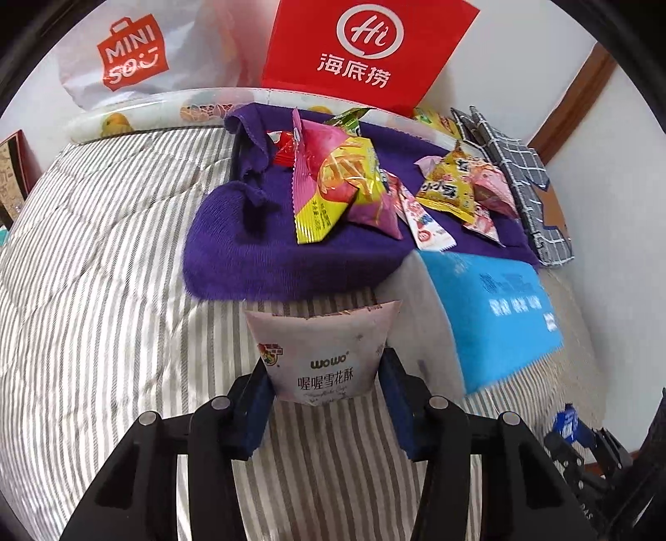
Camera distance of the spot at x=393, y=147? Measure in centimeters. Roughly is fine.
28 centimeters.

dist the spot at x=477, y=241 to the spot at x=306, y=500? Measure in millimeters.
Roughly 292 millimeters.

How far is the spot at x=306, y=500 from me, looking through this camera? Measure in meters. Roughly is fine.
0.10 meters or so.

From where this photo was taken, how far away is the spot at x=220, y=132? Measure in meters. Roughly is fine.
Somewhere near 0.23 meters.

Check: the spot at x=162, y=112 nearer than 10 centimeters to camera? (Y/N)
N

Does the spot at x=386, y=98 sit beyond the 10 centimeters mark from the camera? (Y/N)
Y

